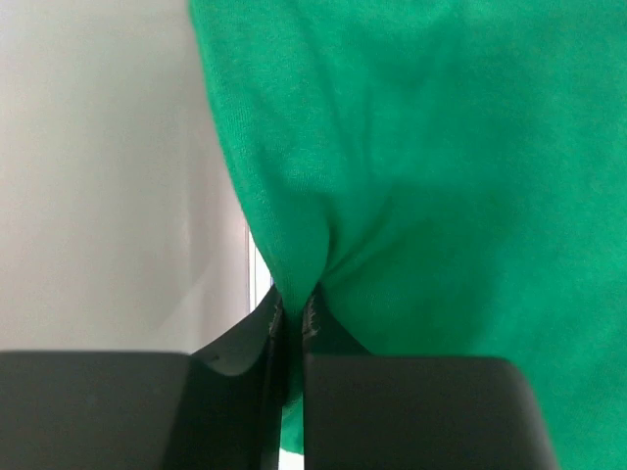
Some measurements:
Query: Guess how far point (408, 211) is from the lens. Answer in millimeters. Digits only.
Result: 147
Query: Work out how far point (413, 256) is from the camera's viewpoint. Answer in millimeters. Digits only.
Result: 148
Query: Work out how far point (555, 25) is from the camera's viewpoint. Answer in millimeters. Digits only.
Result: 138
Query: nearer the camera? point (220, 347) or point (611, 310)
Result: point (220, 347)
